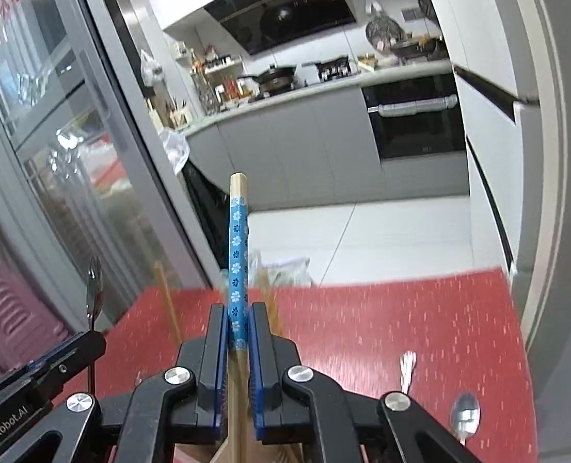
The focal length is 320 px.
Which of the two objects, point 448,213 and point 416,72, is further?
point 448,213

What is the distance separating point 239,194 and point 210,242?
0.84 m

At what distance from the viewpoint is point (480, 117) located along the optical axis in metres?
0.67

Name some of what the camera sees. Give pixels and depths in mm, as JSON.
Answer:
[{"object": "fork", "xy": [407, 368], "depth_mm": 347}, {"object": "blue-patterned chopstick", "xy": [236, 243], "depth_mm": 139}]

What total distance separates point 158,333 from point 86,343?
436 millimetres

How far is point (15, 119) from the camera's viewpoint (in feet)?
2.22

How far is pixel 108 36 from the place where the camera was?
0.44 metres

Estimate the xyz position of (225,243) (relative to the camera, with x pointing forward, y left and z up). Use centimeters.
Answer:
(99.4, 19.0, -3.9)

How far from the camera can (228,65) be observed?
7.179 feet

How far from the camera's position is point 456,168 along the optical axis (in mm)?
1623

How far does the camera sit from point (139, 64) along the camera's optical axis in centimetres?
198.4

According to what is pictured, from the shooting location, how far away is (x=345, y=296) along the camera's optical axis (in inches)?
20.19

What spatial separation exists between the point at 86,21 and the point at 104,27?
41mm

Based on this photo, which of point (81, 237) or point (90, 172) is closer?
point (90, 172)

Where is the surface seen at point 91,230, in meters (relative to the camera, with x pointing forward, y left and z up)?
(0.781, 0.546, 0.003)

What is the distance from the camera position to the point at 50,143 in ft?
2.14

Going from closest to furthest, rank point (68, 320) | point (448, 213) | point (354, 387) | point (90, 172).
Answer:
point (354, 387) < point (90, 172) < point (68, 320) < point (448, 213)

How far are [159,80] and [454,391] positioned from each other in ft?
8.23
